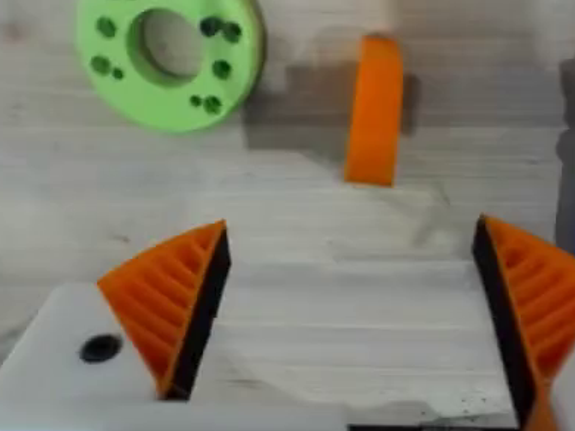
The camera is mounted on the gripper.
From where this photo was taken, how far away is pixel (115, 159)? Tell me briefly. I'd say 32.6 centimetres.
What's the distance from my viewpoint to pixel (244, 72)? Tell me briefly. About 26.8 centimetres from the camera.
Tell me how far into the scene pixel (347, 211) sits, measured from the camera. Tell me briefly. Roughly 32.2 centimetres from the viewpoint.
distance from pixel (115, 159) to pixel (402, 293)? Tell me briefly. approx 19.6 centimetres
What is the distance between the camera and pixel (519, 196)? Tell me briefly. 30.2 centimetres, roughly.
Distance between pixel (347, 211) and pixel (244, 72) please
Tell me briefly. It's about 10.4 centimetres.
